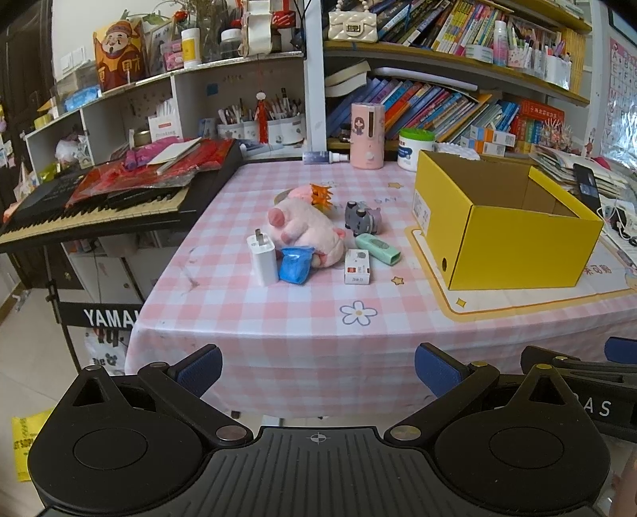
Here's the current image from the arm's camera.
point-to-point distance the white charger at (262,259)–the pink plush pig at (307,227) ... 2.8 in
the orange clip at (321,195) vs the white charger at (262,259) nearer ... the white charger
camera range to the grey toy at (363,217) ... 17.1 in
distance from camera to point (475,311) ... 12.8 in
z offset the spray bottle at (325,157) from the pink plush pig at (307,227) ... 14.5 in
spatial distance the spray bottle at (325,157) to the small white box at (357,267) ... 18.6 in
